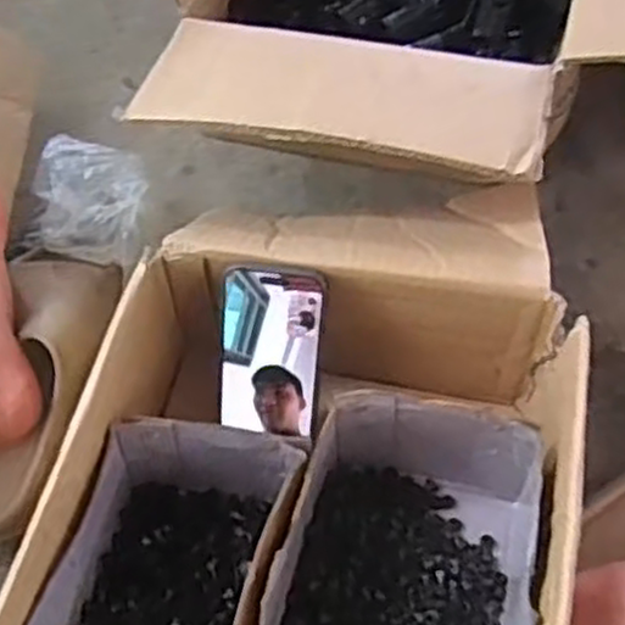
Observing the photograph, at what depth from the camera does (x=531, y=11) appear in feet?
2.782

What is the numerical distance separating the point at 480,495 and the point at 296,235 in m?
0.228

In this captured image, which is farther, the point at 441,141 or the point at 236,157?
the point at 236,157

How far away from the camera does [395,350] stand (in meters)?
0.655

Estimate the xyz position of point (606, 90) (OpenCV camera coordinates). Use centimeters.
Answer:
(26.9, -20.3, 84.6)

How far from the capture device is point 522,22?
84.7 cm

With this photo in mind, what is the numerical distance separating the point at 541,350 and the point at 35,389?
358 mm

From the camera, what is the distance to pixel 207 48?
2.315ft

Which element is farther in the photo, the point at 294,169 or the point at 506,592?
the point at 294,169

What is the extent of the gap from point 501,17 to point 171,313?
41.8 centimetres

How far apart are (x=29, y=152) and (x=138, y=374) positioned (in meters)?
0.290

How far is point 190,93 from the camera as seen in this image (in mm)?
667

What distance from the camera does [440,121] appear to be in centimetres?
64.6

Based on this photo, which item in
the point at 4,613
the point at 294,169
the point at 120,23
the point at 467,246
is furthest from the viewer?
the point at 120,23

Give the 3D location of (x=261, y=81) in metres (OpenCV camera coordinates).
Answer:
(-0.038, -0.171, 0.670)

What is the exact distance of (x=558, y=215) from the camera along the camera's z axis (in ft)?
2.674

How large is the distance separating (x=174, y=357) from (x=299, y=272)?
0.145m

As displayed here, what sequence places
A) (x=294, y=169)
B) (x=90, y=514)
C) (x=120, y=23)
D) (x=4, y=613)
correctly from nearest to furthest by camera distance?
1. (x=4, y=613)
2. (x=90, y=514)
3. (x=294, y=169)
4. (x=120, y=23)

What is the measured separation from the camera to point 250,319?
0.614 m

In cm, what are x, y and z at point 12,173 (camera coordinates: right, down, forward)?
(-26.0, -12.0, 77.2)

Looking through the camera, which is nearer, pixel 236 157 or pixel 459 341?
pixel 459 341

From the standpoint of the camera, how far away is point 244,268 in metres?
0.600

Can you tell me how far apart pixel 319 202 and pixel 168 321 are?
0.201 meters
